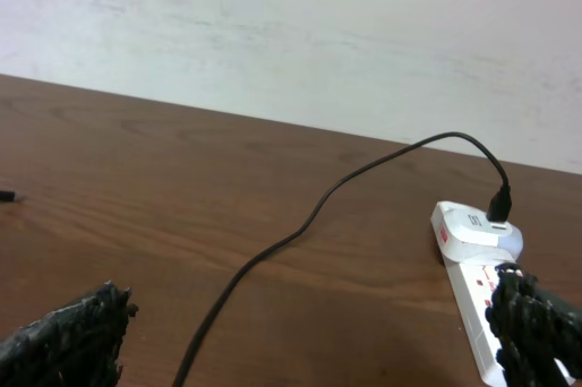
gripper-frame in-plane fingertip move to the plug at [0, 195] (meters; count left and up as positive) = 0.31, -0.10
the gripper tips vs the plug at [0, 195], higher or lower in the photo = lower
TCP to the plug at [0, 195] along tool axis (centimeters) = 26
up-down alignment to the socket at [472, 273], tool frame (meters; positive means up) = -0.13
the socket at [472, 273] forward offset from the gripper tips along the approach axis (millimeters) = 183
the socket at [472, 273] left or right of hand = right
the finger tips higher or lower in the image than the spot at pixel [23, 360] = higher
